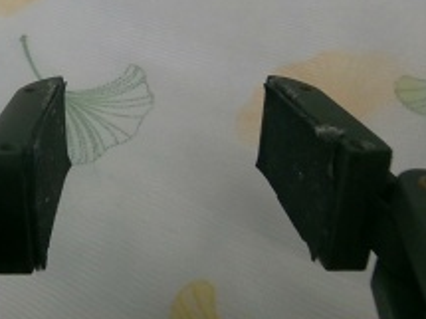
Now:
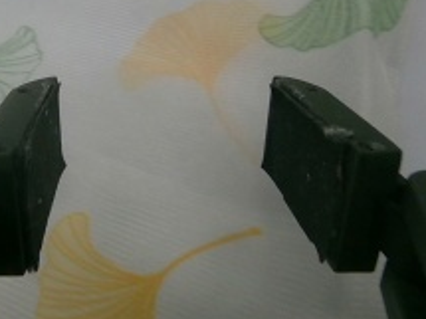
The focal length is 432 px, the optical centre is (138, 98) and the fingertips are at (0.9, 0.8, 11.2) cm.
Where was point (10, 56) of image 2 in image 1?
[120, 97]
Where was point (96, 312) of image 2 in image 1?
out of view
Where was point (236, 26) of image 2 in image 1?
[367, 84]
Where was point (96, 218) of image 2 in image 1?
[216, 286]
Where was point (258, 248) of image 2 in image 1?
out of view
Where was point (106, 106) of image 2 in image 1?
[223, 160]
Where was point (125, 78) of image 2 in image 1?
[243, 129]
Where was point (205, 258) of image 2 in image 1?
out of view
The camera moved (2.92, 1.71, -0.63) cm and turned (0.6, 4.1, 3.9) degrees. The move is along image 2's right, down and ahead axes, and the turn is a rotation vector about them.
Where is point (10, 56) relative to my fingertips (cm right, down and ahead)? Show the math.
In image 1: (120, 97)
Lens distortion: small
Without the rotation = (120, 97) rotated by (-0.6, -4.1, -3.9) degrees = (89, 104)
Parallax in x = 89 - 10 = 79 px
Pixels from centre = 89 - 138 = -49 px
Depth = (focal length × move right - pixels from centre × move ahead) / parallax = (432 × 2.92 - (-49) × (-0.63)) / 79 = (1261.44 - 30.87) / 79 = 1230.57 / 79 = 15.6 cm
Right of the camera = (x - centre x) × depth / focal length = (10 - 138) × 15.6 / 432 = -4.6 cm
Down from the camera = (y - centre y) × depth / focal length = (56 - 98) × 15.6 / 432 = -1.5 cm
Offset = (right, down, depth) - fingertips = (-4.6, -1.5, 15.6) - (0.9, 0.8, 11.2) = (-5.5, -2.3, 4.4) cm
Between the fingers? no
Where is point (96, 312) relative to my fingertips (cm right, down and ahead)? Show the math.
In image 1: out of view, so can't triangulate
Depth by eye ≈ 11.9 cm
Right of the camera = (x - centre x) × depth / focal length = (96 - 138) × 11.9 / 432 = -1.2 cm
Down from the camera = (y - centre y) × depth / focal length = (312 - 98) × 11.9 / 432 = 5.9 cm
Offset = (right, down, depth) - fingertips = (-1.2, 5.9, 11.9) - (0.9, 0.8, 11.2) = (-2.1, 5.1, 0.7) cm
Between the fingers? no
